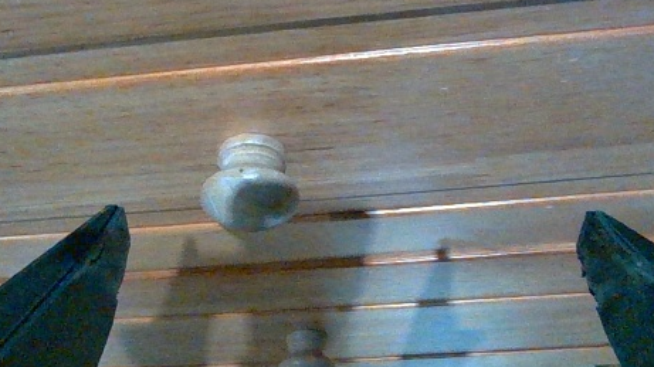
Q: Tell me the distance from the viewpoint to the round drawer knob located at (250, 196).
A: ~5.1 inches
Q: How much jaw opening does the round drawer knob located at (250, 196) require?
A: ~0.8 inches
